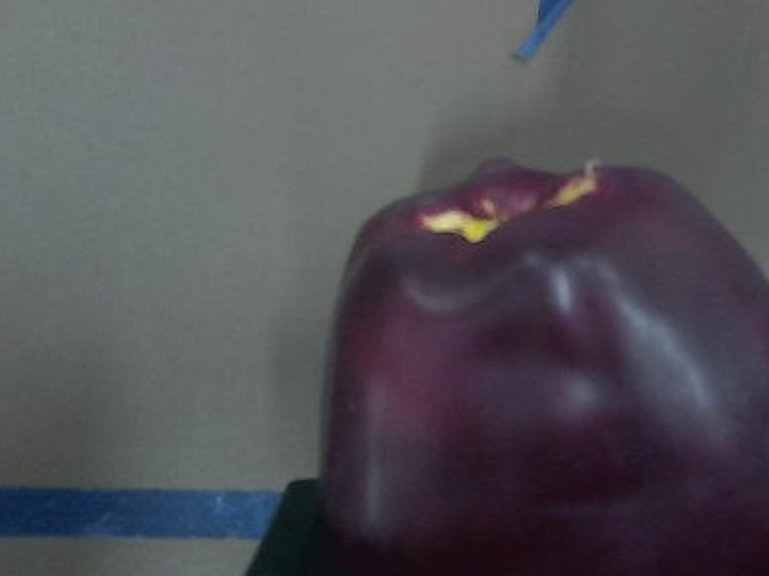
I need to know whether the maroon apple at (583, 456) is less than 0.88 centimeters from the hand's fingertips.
no
